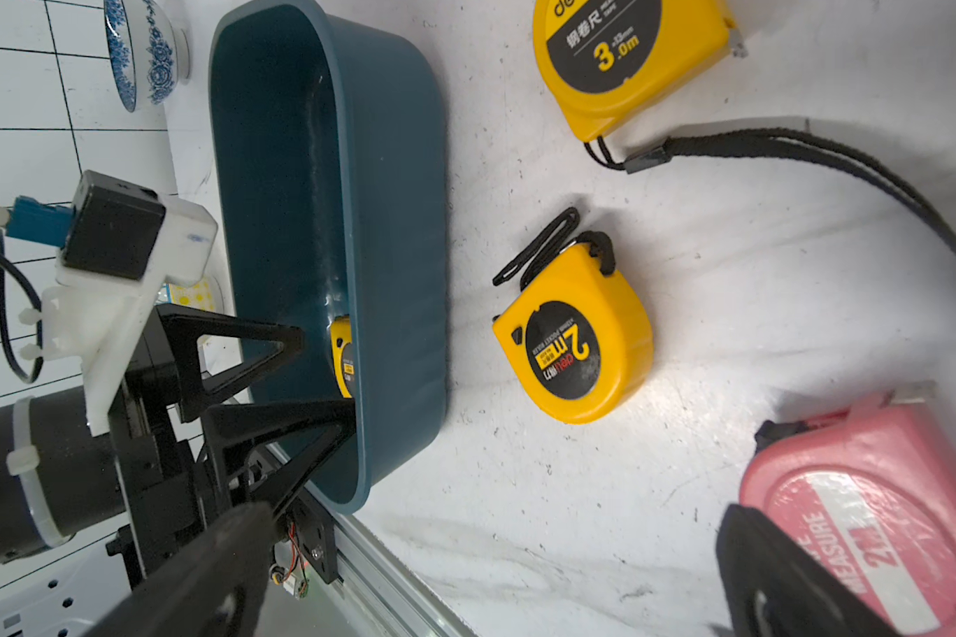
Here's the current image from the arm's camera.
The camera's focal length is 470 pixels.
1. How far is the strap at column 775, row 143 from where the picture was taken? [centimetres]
13.5 cm
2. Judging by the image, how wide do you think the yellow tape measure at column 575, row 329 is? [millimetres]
58 mm
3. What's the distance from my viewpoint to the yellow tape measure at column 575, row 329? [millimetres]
172 mm
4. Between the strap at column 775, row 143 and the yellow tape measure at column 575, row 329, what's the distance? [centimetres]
8.3 cm
